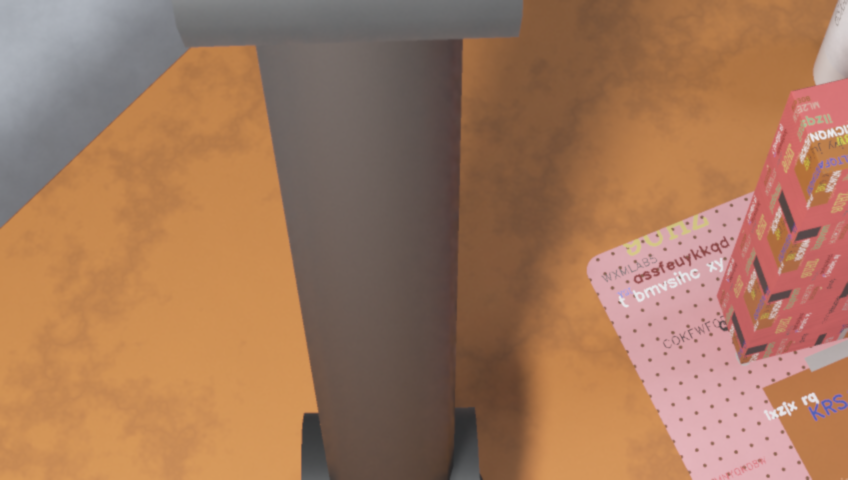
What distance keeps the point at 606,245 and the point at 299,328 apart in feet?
0.72

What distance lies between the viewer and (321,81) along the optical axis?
1.954 ft

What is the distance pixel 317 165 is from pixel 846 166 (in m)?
0.41

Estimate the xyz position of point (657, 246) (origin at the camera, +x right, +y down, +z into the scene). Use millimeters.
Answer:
(163, 5, 1262)

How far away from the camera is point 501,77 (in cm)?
131.9

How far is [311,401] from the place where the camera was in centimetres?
121.7

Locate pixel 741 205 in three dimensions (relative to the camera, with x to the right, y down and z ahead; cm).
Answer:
(22.3, -2.4, 127.5)

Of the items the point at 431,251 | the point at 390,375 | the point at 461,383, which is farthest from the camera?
the point at 461,383

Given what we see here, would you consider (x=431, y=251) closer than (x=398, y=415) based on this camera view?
Yes

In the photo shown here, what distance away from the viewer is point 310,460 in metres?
1.05

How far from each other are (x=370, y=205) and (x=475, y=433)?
0.41 m

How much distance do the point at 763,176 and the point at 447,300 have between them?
0.34 metres

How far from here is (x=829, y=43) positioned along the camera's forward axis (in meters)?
1.27

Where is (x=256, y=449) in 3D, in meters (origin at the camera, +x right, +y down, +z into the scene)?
(-0.111, 0.139, 1.204)

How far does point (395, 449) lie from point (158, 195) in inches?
16.72

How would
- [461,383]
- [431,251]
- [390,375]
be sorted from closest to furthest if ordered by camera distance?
[431,251] → [390,375] → [461,383]

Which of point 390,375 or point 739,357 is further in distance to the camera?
point 739,357

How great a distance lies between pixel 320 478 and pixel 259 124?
13.56 inches

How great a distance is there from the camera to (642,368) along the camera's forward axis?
4.019 ft

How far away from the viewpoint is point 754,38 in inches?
52.42

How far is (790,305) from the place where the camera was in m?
1.14

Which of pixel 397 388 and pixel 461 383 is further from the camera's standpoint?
pixel 461 383

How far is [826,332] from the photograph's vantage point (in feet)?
3.97
